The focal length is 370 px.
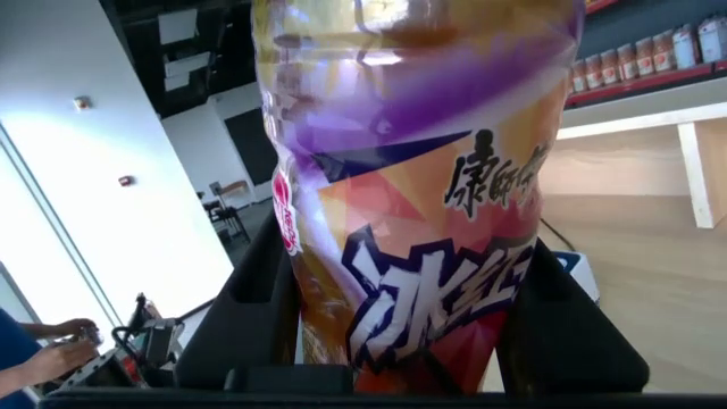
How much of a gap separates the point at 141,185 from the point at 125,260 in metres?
0.67

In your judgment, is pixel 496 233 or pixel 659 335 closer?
pixel 496 233

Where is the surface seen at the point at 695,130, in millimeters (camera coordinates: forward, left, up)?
(478, -426, 98)

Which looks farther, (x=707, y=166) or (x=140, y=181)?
(x=140, y=181)

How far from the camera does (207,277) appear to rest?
3.64 metres

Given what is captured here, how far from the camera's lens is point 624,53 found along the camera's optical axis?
181.1 cm

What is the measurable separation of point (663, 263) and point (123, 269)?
373.8 cm

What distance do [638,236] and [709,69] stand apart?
1.63 m

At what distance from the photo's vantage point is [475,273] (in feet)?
0.24

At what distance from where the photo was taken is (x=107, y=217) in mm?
3174

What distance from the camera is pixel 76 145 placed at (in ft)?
9.96

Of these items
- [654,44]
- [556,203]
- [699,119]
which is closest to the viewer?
[699,119]

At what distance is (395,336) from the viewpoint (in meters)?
0.08

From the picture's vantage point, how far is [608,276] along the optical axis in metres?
0.51

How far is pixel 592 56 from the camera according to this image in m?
2.09

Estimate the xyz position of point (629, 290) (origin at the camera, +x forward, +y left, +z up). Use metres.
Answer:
(0.465, -0.332, -0.104)

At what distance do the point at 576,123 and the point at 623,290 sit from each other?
0.30m

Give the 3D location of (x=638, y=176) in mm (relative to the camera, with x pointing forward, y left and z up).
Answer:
(662, -489, 53)

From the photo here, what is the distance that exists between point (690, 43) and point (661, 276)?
68.93 inches

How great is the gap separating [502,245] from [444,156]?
24 mm

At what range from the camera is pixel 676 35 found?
165.3 cm

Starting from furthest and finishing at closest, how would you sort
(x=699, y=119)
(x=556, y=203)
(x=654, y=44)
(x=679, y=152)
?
(x=654, y=44) → (x=556, y=203) → (x=679, y=152) → (x=699, y=119)
